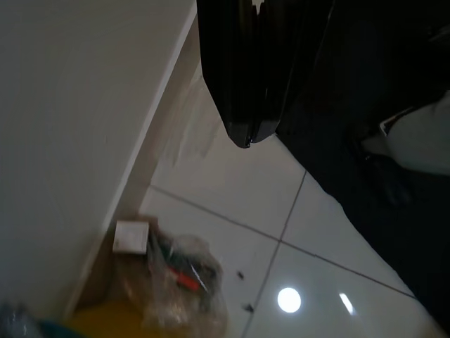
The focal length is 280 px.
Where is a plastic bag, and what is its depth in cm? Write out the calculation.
Location: (174, 285)
Edge pixels: (122, 283), (221, 283)
Span in the image = 221 - 122 = 99 px
True span: about 22.7 cm
Depth = focal length * true span / span in the image = 280 * 22.7 / 99 = 64.2 cm
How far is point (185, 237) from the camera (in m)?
0.705
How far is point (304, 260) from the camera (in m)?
0.636
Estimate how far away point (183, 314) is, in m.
0.569
